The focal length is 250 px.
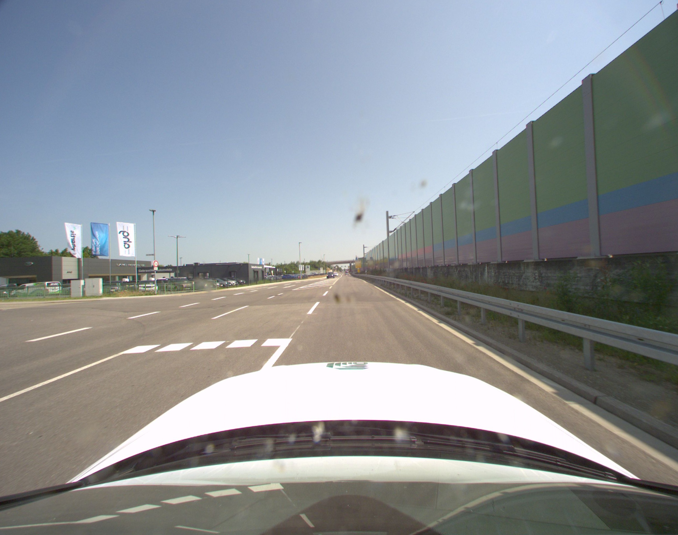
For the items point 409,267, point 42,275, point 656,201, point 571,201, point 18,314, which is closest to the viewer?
point 656,201

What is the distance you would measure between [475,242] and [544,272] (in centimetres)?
482

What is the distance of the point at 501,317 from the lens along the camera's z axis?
6.84 metres

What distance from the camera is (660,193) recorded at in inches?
202

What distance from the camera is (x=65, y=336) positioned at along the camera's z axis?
23.3 feet

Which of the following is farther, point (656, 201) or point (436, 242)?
point (436, 242)

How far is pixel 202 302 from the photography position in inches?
589

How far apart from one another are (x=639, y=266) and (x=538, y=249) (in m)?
3.20

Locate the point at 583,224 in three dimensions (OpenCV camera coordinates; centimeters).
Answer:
(644, -110, 682)

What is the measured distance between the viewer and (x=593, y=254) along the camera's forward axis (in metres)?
6.34

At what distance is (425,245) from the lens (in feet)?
66.6

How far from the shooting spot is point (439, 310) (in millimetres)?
8267

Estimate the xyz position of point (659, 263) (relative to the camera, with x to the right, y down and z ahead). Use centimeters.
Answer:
(611, -5, 491)

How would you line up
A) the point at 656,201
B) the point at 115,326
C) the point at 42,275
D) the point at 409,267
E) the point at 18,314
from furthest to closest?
1. the point at 42,275
2. the point at 409,267
3. the point at 18,314
4. the point at 115,326
5. the point at 656,201

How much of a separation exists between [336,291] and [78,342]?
1248 cm

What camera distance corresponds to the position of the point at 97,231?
2740 cm

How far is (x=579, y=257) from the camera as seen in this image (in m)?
6.67

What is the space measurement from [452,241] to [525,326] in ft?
32.4

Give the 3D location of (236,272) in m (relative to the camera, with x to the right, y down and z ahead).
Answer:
(-20.88, 1.17, 49.47)

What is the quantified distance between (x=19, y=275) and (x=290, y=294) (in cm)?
5939

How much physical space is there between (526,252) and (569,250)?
68.3 inches

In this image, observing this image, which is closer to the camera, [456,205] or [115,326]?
[115,326]
